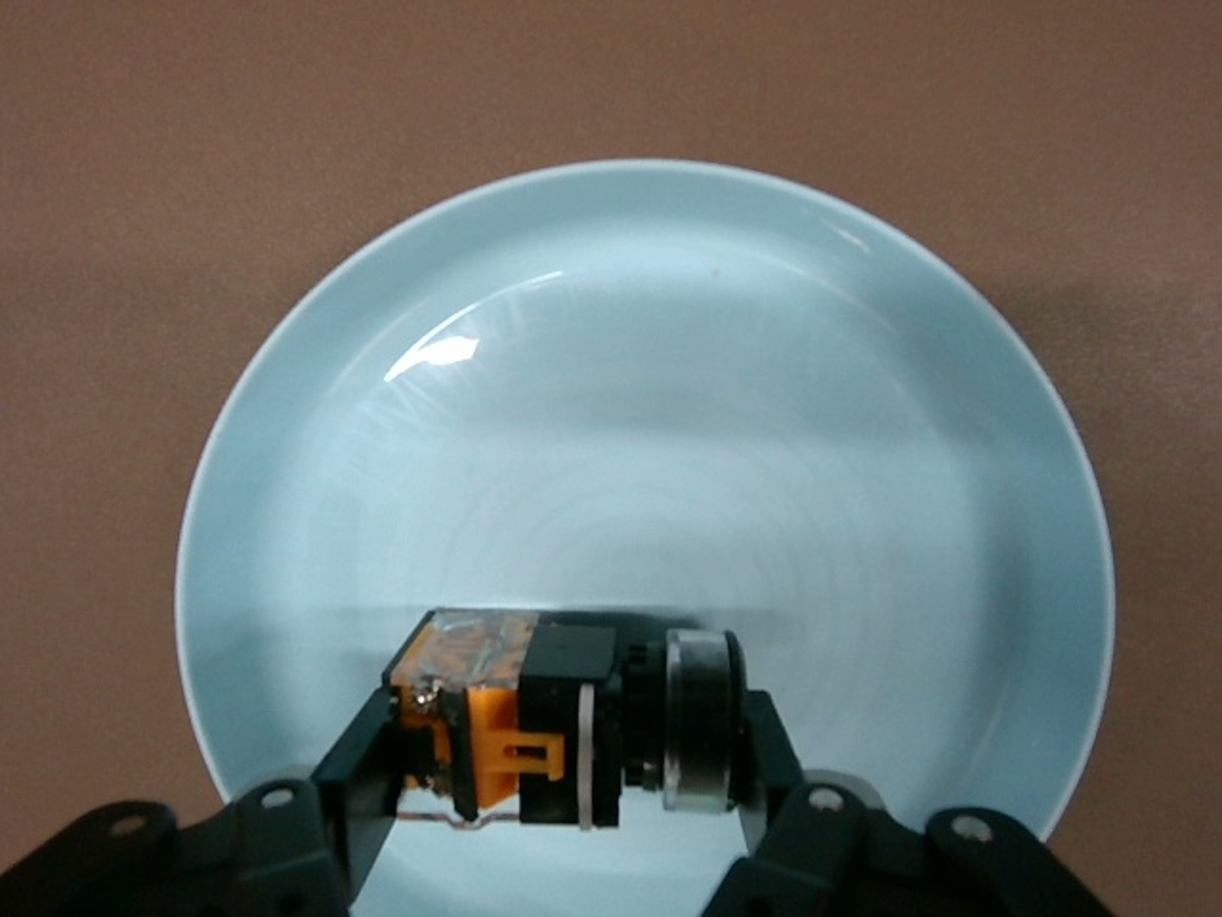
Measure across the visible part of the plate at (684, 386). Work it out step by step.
Physical span ≈ 17.4 cm
Edges: (198, 466), (1100, 509)
Span in the image = sqrt((1100 - 198)^2 + (509 - 466)^2) = 903 px
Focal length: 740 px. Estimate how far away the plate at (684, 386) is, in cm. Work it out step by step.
Depth = focal length * physical span / span in the image = 740 * 17.4 / 903 = 14.3 cm
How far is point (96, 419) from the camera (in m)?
0.162
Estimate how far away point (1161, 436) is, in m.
0.158
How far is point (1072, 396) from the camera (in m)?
0.157
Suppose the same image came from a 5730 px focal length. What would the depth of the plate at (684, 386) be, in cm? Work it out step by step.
Depth = focal length * physical span / span in the image = 5730 * 17.4 / 903 = 110.4 cm
